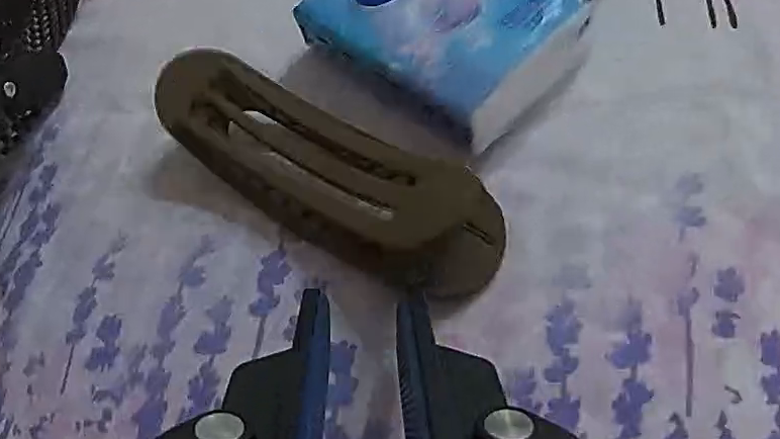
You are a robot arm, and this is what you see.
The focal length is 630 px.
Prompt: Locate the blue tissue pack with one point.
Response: <449, 21>

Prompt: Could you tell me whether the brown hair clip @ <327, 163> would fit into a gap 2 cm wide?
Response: No

